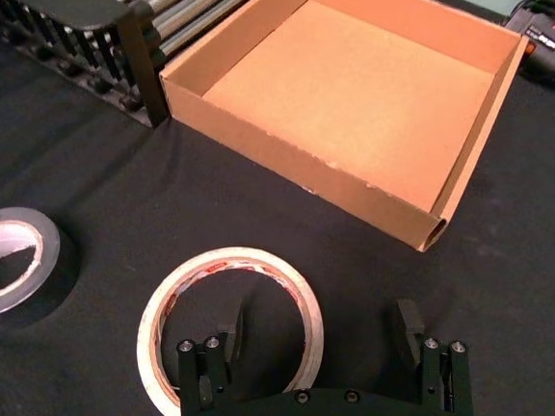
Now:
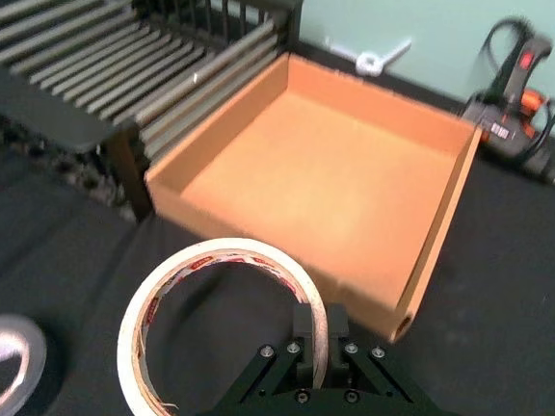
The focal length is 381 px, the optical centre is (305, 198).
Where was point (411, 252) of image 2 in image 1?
[443, 166]
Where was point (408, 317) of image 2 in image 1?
[441, 222]
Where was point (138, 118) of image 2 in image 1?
[152, 1]
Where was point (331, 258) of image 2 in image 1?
[358, 168]
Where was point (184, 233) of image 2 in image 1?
[201, 140]
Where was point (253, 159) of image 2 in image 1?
[275, 68]
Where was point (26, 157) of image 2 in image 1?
[34, 59]
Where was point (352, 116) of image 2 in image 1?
[382, 27]
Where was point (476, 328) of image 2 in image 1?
[510, 243]
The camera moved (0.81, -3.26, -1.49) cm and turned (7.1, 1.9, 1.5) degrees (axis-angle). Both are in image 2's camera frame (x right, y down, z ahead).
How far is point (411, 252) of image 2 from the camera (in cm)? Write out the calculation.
In image 1: (443, 166)
Lens distortion: small
Without the rotation = (443, 166) rotated by (-7.1, -1.9, -1.5) degrees = (428, 210)
Shift in y = 210 - 252 = -42 px
Pixels from centre = 210 - 198 = 12 px
Depth = (focal length * move down - pixels from centre * move ahead) / shift = (381 * (-3.26) - 12 * (-1.49)) / (-42) = (-1242.06 - (-17.88)) / (-42) = -1224.18 / (-42) = 29.1 cm
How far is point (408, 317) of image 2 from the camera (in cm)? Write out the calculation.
In image 1: (441, 222)
Lens distortion: small
Without the rotation = (441, 222) rotated by (-7.1, -1.9, -1.5) degrees = (430, 266)
Shift in y = 266 - 317 = -51 px
Pixels from centre = 266 - 198 = 68 px
Depth = (focal length * move down - pixels from centre * move ahead) / shift = (381 * (-3.26) - 68 * (-1.49)) / (-51) = (-1242.06 - (-101.32)) / (-51) = -1140.74 / (-51) = 22.4 cm
